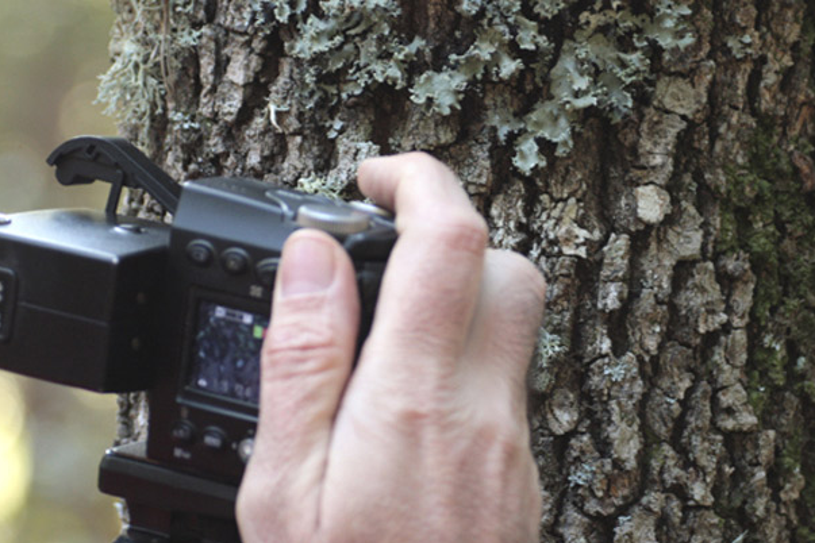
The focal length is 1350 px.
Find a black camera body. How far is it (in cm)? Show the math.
Position in the image: (237, 309)
Edges: (166, 461), (291, 191)
Size in the image = sqrt((291 - 166)**2 + (461 - 191)**2) = 298 px
Physical size ~ 8.3 cm
Depth = focal length * physical size / size in the image = 1350 * 8.3 / 298 = 37.6 cm
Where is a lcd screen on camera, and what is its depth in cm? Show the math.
Position in the image: (227, 351)
Edges: (222, 304), (231, 397)
Size in the image = sqrt((231 - 222)**2 + (397 - 304)**2) = 93 px
Physical size ~ 2.6 cm
Depth = focal length * physical size / size in the image = 1350 * 2.6 / 93 = 37.7 cm
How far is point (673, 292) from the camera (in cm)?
46.2
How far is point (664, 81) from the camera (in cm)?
45.2
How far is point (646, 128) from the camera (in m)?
0.452
